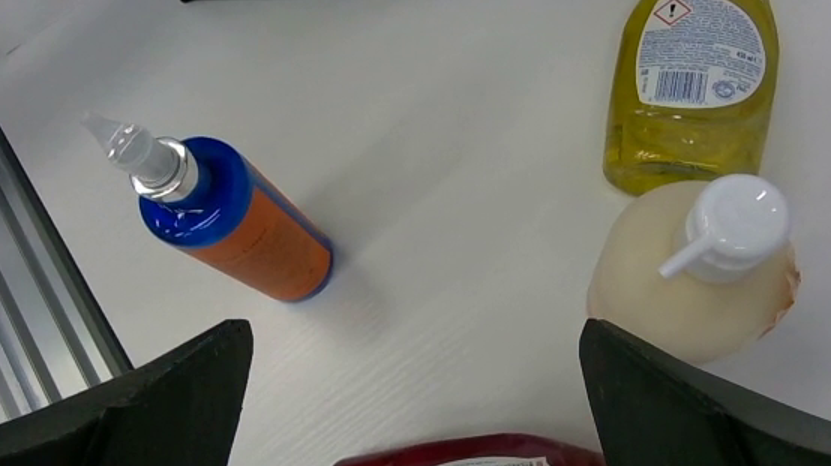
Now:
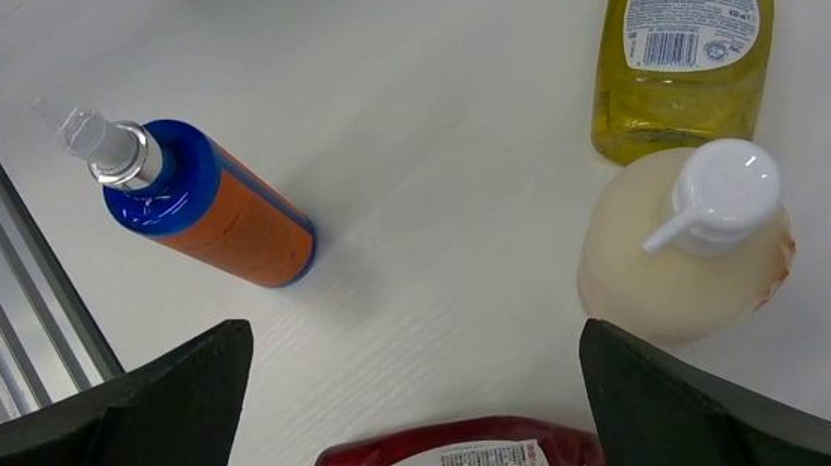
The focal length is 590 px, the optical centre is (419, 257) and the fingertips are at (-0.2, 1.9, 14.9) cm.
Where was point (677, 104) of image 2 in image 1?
[686, 138]
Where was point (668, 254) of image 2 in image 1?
[681, 280]
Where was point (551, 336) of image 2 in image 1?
[560, 357]
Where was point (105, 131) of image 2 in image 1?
[151, 146]
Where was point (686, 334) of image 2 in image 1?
[695, 357]
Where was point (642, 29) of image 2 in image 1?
[654, 66]
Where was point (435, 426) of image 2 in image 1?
[446, 441]
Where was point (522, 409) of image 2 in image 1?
[532, 428]
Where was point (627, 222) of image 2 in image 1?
[641, 249]
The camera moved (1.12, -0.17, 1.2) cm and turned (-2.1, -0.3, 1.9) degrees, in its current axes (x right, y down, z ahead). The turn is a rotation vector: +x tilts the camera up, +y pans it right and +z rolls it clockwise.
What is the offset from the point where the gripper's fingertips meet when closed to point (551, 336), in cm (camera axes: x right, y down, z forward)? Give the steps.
Match in image 1: (560, 357)
Lens distortion: small
Without the rotation = (560, 357) rotated by (2.1, 0.3, -1.9) degrees = (565, 330)
Disparity in x = 565 − 551 = 14 px
Pixels from centre = 565 − 419 = 146 px
Depth = (focal length × move right − pixels from centre × move ahead) / disparity = (590 × 1.12 − 146 × 1.2) / 14 = (660.8 − 175.2) / 14 = 485.6 / 14 = 34.7 cm
Right of the camera = (x − centre x) × depth / focal length = (551 − 419) × 34.7 / 590 = 7.8 cm
Down from the camera = (y − centre y) × depth / focal length = (336 − 257) × 34.7 / 590 = 4.6 cm
From the fingertips = (right, down, depth) − fingertips = (7.8, 4.6, 34.7) − (-0.2, 1.9, 14.9) = (8.0, 2.7, 19.8) cm
If I closed now, would that point be between the fingertips? no
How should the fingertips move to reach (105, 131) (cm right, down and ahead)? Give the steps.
Match in image 1: (151, 146)
Lens distortion: small
Without the rotation = (151, 146) rotated by (2.1, 0.3, -1.9) degrees = (149, 133)
Disparity in x = 149 − 105 = 44 px
Pixels from centre = 149 − 419 = -270 px
Depth = (focal length × move right − pixels from centre × move ahead) / disparity = (590 × 1.12 − (-270) × 1.2) / 44 = (660.8 − (-324)) / 44 = 984.8 / 44 = 22.4 cm
Right of the camera ≈ -12.1 cm
Down from the camera ≈ -4.9 cm
From the fingertips = (right, down, depth) − fingertips = (-12.1, -4.9, 22.4) − (-0.2, 1.9, 14.9) = (-11.9, -6.8, 7.5) cm
If I closed now, would that point be between the fingertips? no
